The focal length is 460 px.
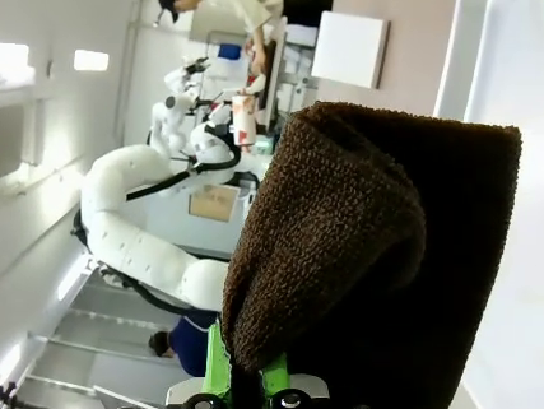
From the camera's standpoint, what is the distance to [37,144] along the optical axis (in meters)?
3.327

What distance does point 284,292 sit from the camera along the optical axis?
11.2 centimetres

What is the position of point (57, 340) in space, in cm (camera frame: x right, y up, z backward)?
(-202.5, -130.7, -398.5)

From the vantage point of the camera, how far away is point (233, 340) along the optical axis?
0.388 feet

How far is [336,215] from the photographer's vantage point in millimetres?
109

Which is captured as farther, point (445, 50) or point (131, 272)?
point (131, 272)

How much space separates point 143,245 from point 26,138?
2666mm

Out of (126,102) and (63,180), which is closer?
(63,180)

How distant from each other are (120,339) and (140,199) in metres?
3.570

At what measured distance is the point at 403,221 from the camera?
0.107m

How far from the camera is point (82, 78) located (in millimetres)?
4096

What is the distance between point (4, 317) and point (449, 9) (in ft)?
11.632

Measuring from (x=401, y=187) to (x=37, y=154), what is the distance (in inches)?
149.66

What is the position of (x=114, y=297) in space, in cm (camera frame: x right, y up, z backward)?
(-173.9, -103.3, -488.1)

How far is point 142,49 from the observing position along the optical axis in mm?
5631

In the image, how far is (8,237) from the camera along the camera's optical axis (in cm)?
302.1

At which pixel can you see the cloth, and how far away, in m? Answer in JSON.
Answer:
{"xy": [370, 242], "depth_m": 0.107}

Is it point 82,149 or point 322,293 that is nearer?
point 322,293
